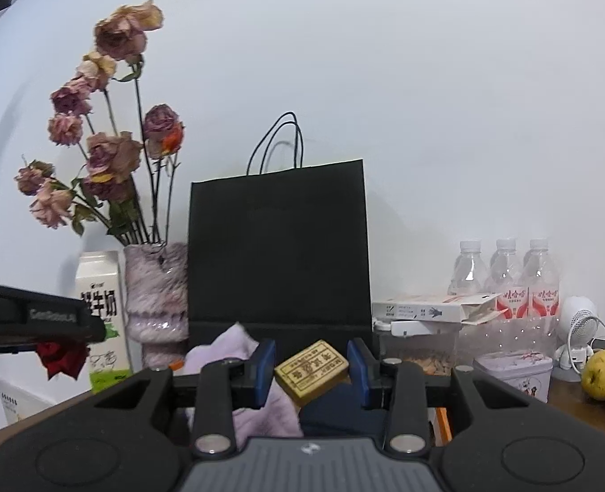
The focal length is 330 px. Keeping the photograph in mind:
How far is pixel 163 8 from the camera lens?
62.8 centimetres

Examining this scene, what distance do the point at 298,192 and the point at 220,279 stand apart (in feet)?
0.506

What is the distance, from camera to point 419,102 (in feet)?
1.636

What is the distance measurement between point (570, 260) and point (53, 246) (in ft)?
3.631

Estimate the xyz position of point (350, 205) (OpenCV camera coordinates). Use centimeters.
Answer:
(5.7, -4.9, 39.2)

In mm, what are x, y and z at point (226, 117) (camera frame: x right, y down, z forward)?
(-140, -237, 570)

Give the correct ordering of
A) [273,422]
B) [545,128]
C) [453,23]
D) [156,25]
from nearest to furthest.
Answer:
1. [273,422]
2. [156,25]
3. [545,128]
4. [453,23]

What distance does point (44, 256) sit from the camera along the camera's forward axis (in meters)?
0.668

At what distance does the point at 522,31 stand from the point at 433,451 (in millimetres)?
751

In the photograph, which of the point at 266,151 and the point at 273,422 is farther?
the point at 266,151

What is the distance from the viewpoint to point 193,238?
45.3 centimetres

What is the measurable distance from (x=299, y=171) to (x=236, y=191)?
92 mm

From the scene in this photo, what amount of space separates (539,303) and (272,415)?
17.08 inches

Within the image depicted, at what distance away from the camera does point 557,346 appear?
390 millimetres

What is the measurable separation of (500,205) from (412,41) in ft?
1.103

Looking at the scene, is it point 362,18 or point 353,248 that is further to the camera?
point 362,18

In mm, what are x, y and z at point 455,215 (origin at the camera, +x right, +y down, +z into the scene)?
(240, -51, 481)

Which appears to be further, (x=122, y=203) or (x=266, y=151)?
(x=266, y=151)

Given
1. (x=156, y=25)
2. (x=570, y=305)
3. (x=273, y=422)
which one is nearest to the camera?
(x=273, y=422)

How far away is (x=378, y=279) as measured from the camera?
504 millimetres

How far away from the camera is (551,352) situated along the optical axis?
0.391 m

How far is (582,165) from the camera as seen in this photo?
429 mm

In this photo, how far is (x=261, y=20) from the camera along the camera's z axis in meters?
0.567
